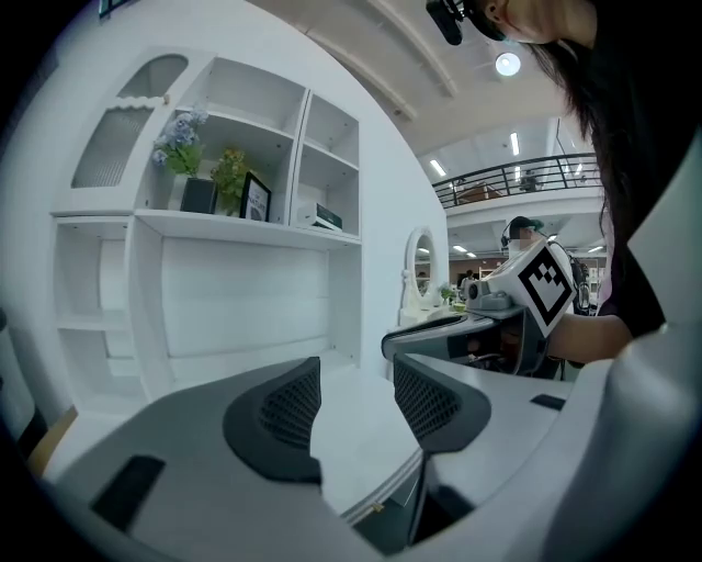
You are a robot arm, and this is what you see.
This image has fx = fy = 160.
Prompt: What's the depth of the surface at (398, 245) in this frame?
Response: 1244 millimetres

Prompt: Need the farther of the surface at (402, 272) and the surface at (466, 163) from the camera.
Response: The surface at (466, 163)

Prompt: distance camera the surface at (270, 278)
Response: 645 millimetres

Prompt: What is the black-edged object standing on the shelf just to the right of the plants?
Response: A picture frame

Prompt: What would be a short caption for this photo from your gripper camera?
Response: Gripper facing a white shelving unit

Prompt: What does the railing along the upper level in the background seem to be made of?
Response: Dark metal

Prompt: What's the z-distance of the point at (321, 218) from the camera?
Response: 525 millimetres

